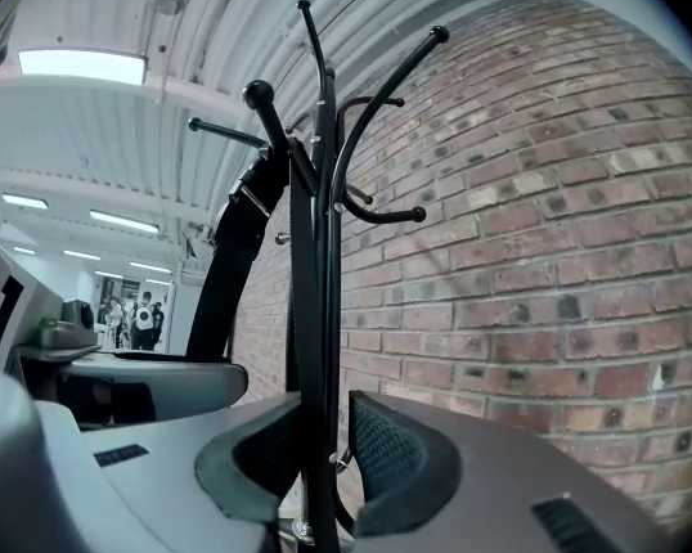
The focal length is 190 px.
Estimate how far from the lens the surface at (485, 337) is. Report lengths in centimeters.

30.4

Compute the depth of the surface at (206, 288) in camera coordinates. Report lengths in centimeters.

11.9

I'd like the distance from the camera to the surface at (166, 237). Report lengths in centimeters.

292.7

